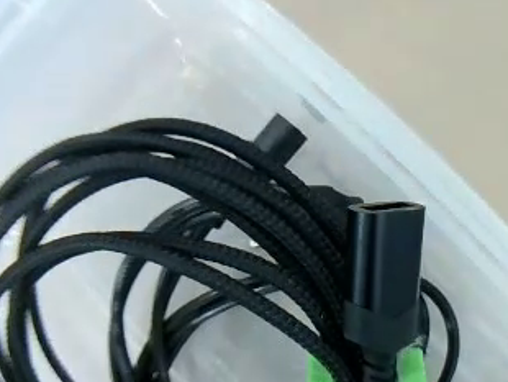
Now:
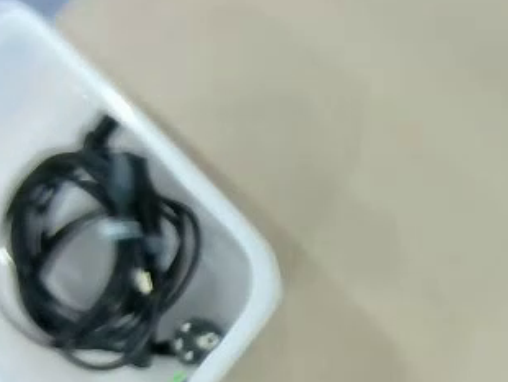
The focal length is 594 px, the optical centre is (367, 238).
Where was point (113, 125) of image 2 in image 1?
[298, 139]
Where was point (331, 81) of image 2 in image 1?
out of view
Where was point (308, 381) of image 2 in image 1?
out of view
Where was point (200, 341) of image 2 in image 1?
out of view
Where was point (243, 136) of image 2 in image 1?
[496, 172]
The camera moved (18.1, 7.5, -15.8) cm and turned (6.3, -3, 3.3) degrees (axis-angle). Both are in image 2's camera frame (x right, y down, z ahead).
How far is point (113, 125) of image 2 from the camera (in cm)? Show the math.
In image 1: (298, 139)
Lens distortion: too large to triangulate
Estimated depth ~ 43.5 cm
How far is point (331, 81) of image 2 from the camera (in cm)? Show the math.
In image 1: out of view, so can't triangulate
Estimated depth ~ 45.8 cm
